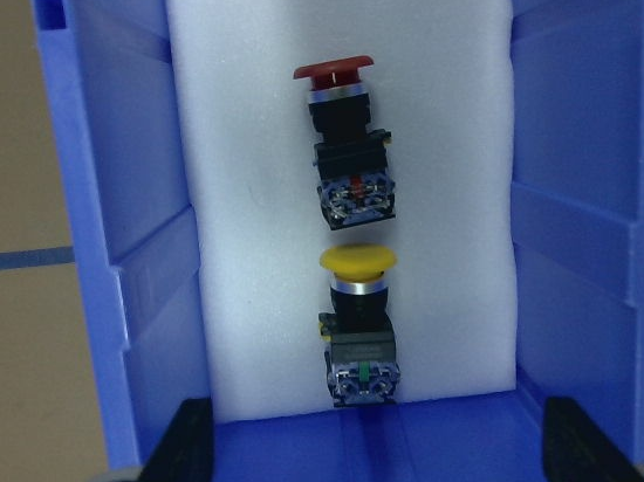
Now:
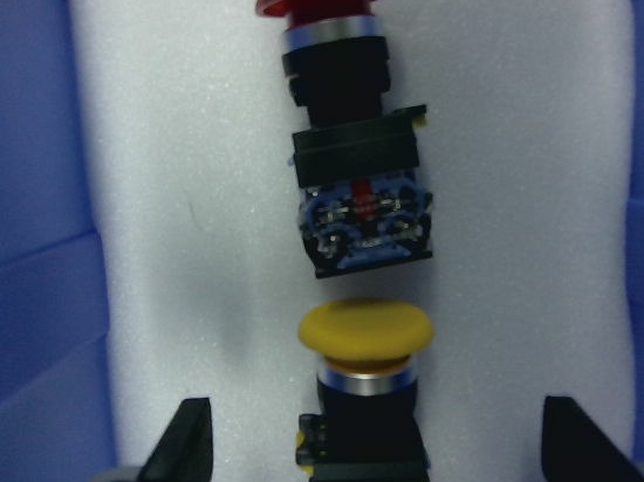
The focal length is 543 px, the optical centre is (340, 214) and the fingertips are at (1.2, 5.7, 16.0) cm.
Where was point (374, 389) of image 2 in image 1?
[364, 291]
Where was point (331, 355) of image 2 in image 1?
[339, 272]
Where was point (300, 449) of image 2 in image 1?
[322, 328]
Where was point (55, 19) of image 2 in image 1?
[168, 77]
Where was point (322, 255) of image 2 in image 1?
[333, 217]
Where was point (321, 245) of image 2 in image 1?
[333, 211]
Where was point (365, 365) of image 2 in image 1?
[358, 278]
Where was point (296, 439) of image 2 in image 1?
[319, 325]
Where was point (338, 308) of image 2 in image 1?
[342, 248]
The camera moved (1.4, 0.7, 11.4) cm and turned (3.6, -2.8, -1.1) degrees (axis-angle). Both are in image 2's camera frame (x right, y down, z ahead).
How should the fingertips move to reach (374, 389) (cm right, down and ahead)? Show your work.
Same point in image 1: (364, 291)
Lens distortion: small
Without the rotation = (364, 291) rotated by (-3.6, 2.8, 1.1) degrees = (389, 327)
Shift in y = 327 - 389 = -62 px
Pixels from centre = 327 - 214 = 113 px
Depth = (focal length × move down - pixels from centre × move ahead) / shift = (543 × 0.7 - 113 × 11.4) / (-62) = (380.1 - 1288.2) / (-62) = -908.1 / (-62) = 14.6 cm
Right of the camera = (x - centre x) × depth / focal length = (374 - 340) × 14.6 / 543 = 0.9 cm
Down from the camera = (y - centre y) × depth / focal length = (389 - 214) × 14.6 / 543 = 4.7 cm
From the fingertips = (right, down, depth) - fingertips = (0.9, 4.7, 14.6) - (1.2, 5.7, 16.0) = (-0.3, -1.0, -1.4) cm
If I closed now, would that point be between the fingertips? maybe
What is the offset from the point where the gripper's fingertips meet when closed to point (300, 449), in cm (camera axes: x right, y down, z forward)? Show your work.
Same point in image 1: (322, 328)
Lens distortion: small
Without the rotation = (322, 328) rotated by (-3.6, 2.8, 1.1) degrees = (346, 364)
Shift in y = 364 - 449 = -85 px
Pixels from centre = 364 - 214 = 150 px
Depth = (focal length × move down - pixels from centre × move ahead) / shift = (543 × 0.7 - 150 × 11.4) / (-85) = (380.1 - 1710) / (-85) = -1329.9 / (-85) = 15.6 cm
Right of the camera = (x - centre x) × depth / focal length = (300 - 340) × 15.6 / 543 = -1.1 cm
Down from the camera = (y - centre y) × depth / focal length = (449 - 214) × 15.6 / 543 = 6.8 cm
From the fingertips = (right, down, depth) - fingertips = (-1.1, 6.8, 15.6) - (1.2, 5.7, 16.0) = (-2.3, 1.1, -0.4) cm
If I closed now, would that point be between the fingertips? maybe
